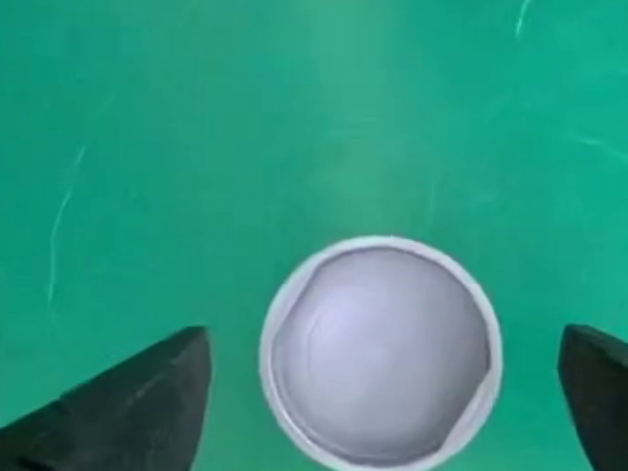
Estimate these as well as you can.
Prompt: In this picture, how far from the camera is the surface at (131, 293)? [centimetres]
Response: About 20.5 centimetres.

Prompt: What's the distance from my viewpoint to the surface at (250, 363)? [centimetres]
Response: About 19.5 centimetres.

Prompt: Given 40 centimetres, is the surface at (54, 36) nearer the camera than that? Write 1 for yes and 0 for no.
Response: 1

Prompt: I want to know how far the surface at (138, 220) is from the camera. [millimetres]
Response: About 208 millimetres.

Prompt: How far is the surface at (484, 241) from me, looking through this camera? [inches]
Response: About 7.4 inches.

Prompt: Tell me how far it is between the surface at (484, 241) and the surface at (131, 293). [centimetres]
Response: About 12.2 centimetres.

